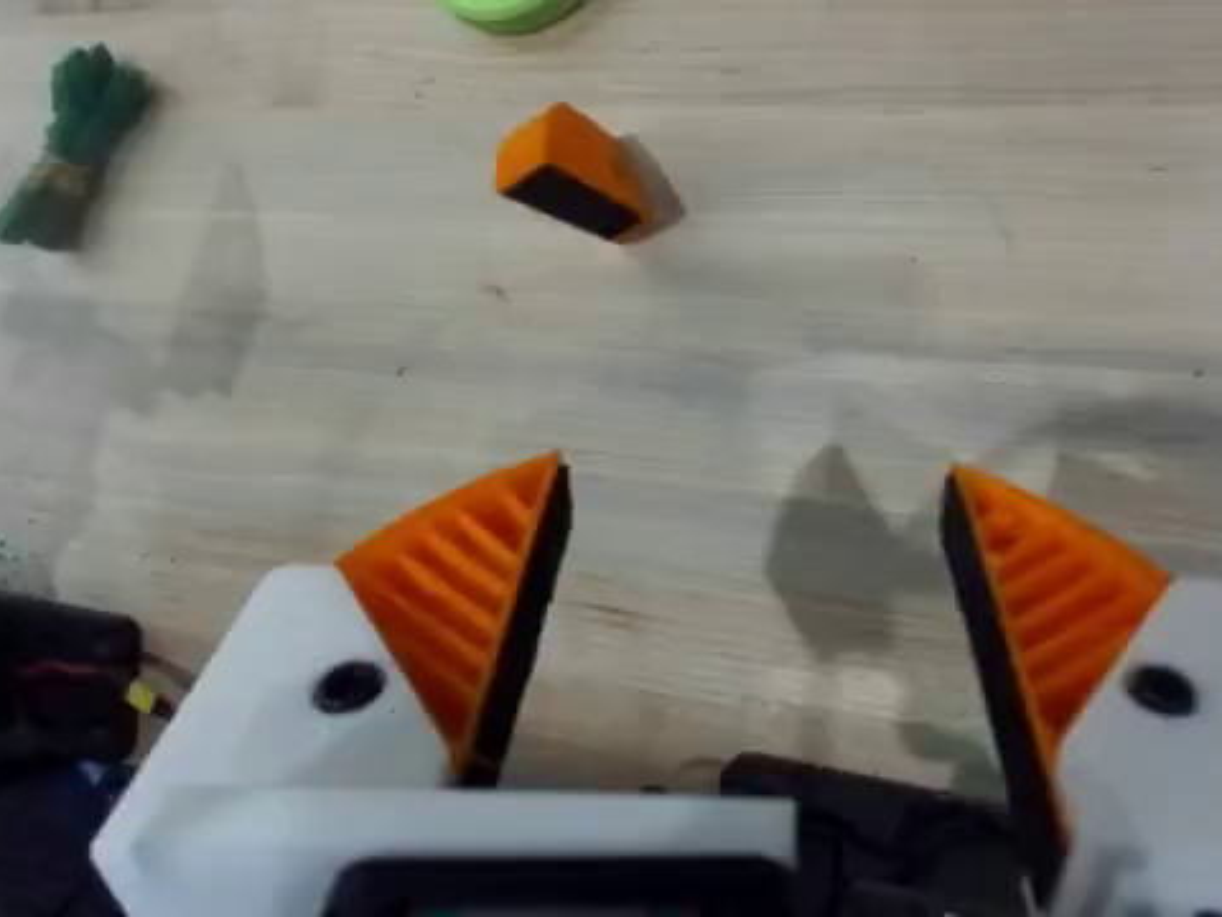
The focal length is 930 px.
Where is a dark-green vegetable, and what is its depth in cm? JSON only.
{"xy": [62, 149], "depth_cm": 42.9}
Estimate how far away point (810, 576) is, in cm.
34.8
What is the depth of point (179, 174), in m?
0.43
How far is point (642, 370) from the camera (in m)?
0.37
